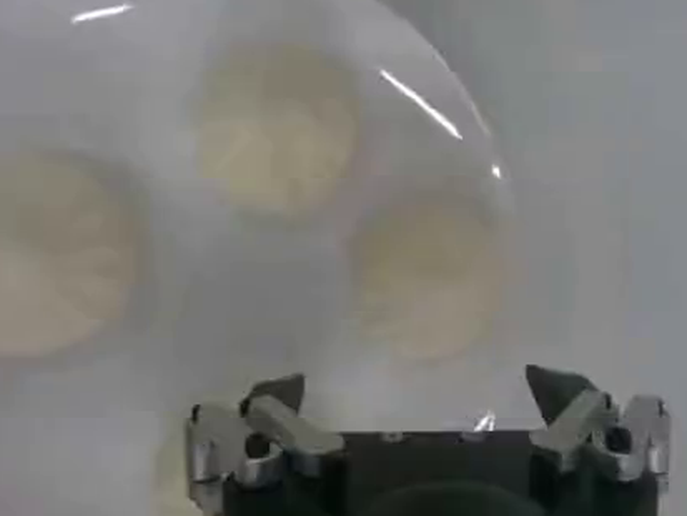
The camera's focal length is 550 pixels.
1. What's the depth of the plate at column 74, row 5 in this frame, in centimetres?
about 24.3 cm
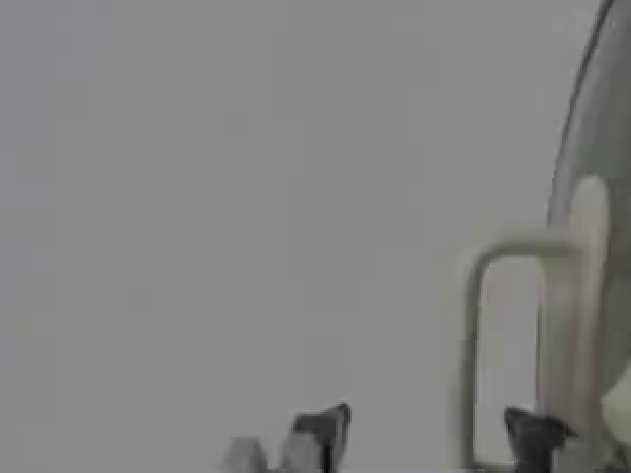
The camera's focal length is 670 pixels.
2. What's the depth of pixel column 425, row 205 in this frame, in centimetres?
about 55.5 cm
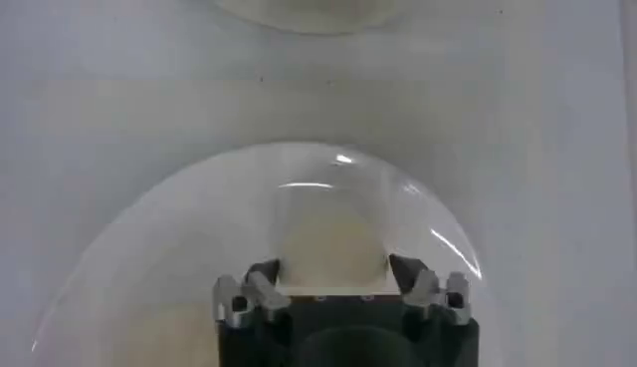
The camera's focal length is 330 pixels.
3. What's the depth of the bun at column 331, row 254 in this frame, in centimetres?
about 23.5 cm
